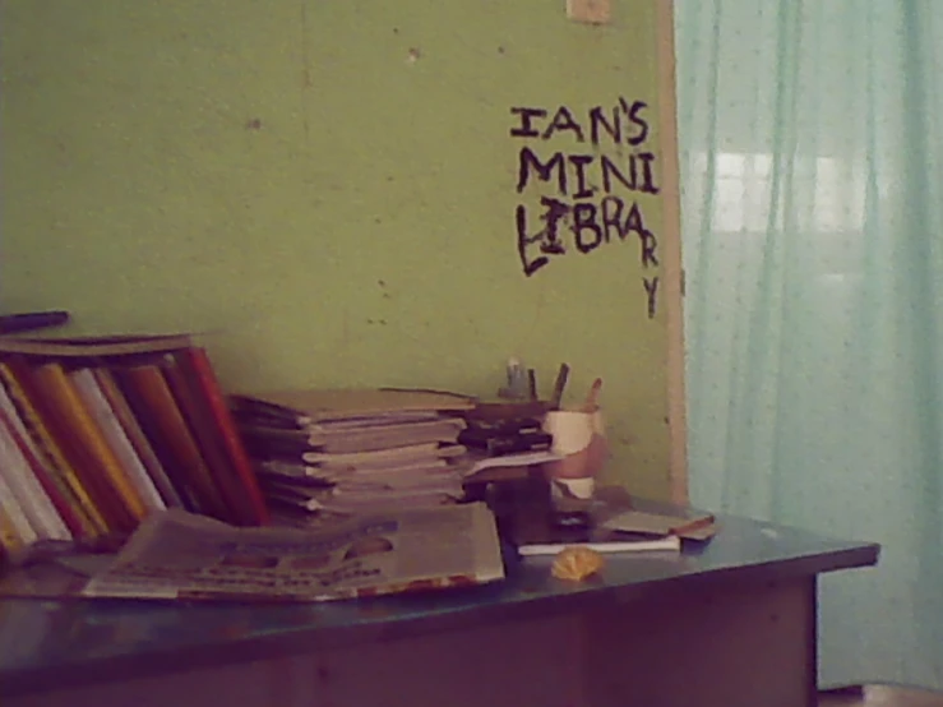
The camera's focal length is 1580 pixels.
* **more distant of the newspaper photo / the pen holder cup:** The pen holder cup.
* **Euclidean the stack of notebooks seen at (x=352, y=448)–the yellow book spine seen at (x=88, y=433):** 0.9 feet.
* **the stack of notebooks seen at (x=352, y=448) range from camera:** 5.4 feet.
